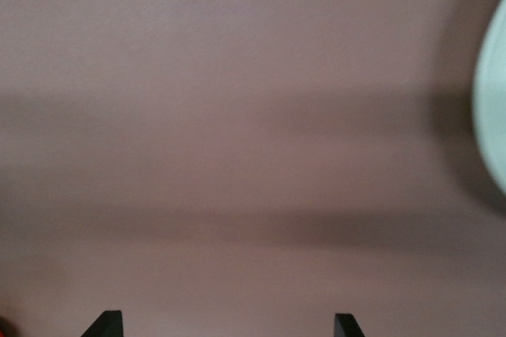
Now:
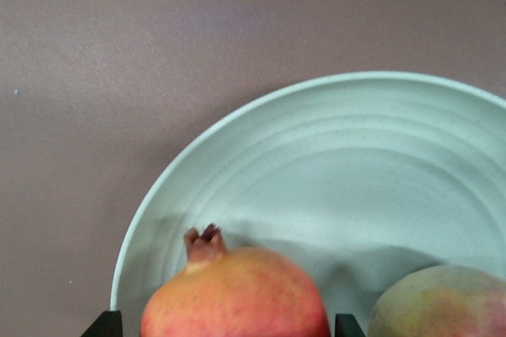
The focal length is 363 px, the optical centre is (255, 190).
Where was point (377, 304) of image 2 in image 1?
out of view
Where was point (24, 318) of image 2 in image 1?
[368, 115]
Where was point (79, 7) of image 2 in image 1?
out of view
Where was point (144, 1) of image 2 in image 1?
out of view
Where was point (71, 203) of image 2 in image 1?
[413, 10]
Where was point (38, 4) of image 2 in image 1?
out of view
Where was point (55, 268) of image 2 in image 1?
[396, 68]
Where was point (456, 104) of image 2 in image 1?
out of view
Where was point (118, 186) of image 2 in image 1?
out of view
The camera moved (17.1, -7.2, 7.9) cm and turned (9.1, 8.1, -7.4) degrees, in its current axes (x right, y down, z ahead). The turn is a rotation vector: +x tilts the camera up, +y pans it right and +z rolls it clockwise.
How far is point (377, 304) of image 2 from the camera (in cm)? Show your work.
Same point in image 1: out of view, so can't triangulate
Depth by eye ~ 15.8 cm
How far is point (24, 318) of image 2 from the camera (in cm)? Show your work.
Same point in image 1: (368, 115)
Lens distortion: small
With the camera's turn undone = (368, 115) rotated by (-9.1, -8.1, 7.4) degrees = (317, 186)
Disparity in x = 317 - 24 = 293 px
Pixels from centre = 317 - 255 = 62 px
Depth = (focal length * move right - pixels from centre * move ahead) / disparity = (363 * 17.1 - 62 * 7.9) / 293 = (6207.3 - 489.8) / 293 = 5717.5 / 293 = 19.5 cm
